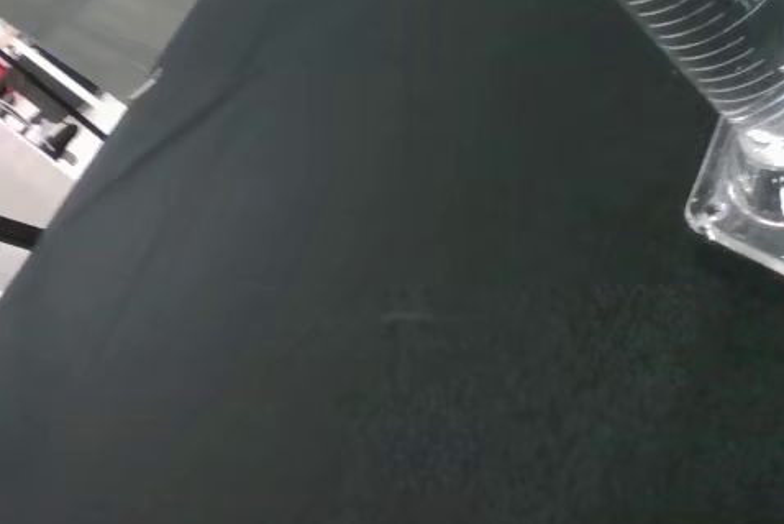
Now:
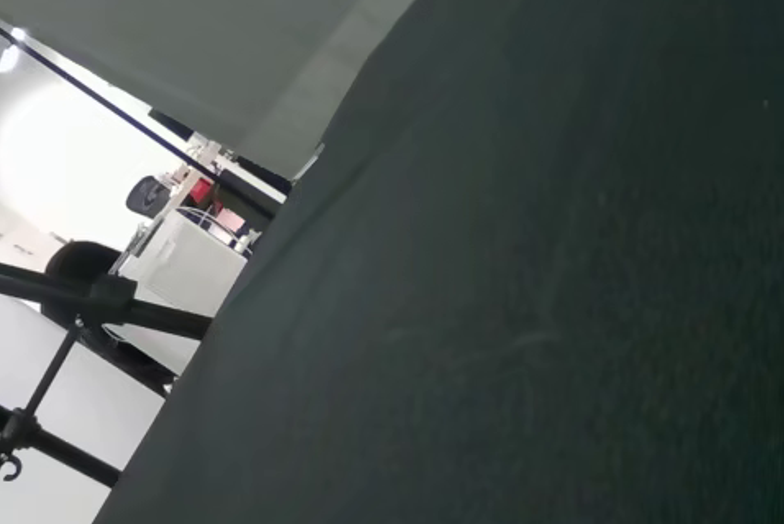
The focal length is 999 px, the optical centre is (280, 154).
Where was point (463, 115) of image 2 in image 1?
[324, 84]
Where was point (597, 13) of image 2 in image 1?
[459, 20]
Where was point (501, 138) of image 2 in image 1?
[366, 119]
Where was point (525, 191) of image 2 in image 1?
[393, 178]
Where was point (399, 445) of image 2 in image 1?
[278, 389]
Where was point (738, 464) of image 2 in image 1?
[578, 443]
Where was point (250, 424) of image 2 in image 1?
[107, 347]
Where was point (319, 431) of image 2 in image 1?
[189, 364]
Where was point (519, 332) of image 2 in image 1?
[391, 307]
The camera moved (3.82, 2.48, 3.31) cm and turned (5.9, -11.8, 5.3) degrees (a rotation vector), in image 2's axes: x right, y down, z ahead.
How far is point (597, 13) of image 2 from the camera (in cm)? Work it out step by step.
Same point in image 1: (459, 20)
Lens distortion: small
With the camera's turn undone = (459, 20) rotated by (-5.9, 11.8, -5.3) degrees = (670, 92)
Disparity in y = 92 − 13 = 79 px
Pixels from centre = 92 − 154 = -62 px
Depth = (focal length × move down − pixels from centre × move ahead) ÷ disparity = (999 × 2.48 − (-62) × 3.31) ÷ 79 = (2477.52 − (-205.22)) ÷ 79 = 2682.74 ÷ 79 = 34.0 cm
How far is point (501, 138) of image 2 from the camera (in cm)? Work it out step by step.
Same point in image 1: (366, 119)
Lens distortion: small
With the camera's turn undone = (366, 119) rotated by (-5.9, 11.8, -5.3) degrees = (581, 205)
Disparity in x = 581 − 501 = 80 px
Pixels from centre = 581 − 280 = 301 px
Depth = (focal length × move right − pixels from centre × move ahead) ÷ disparity = (999 × 3.82 − 301 × 3.31) ÷ 80 = (3816.18 − 996.31) ÷ 80 = 2819.87 ÷ 80 = 35.2 cm
